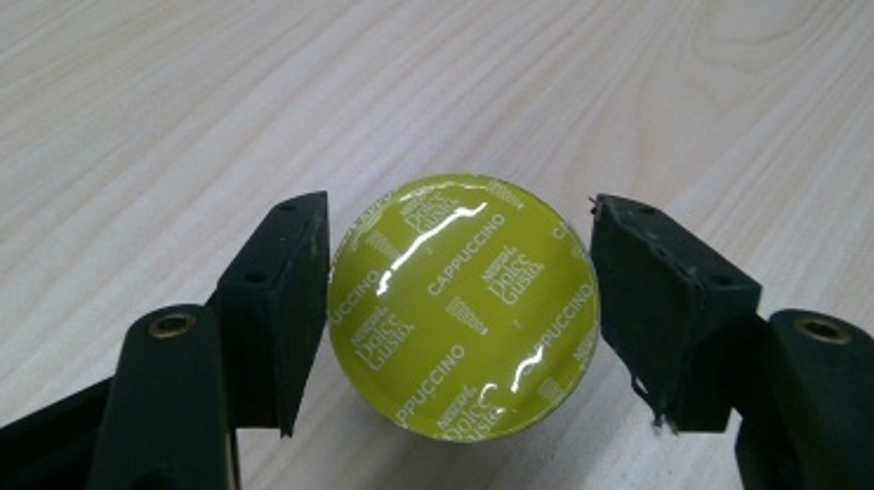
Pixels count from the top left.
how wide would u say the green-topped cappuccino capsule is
~4.5cm.

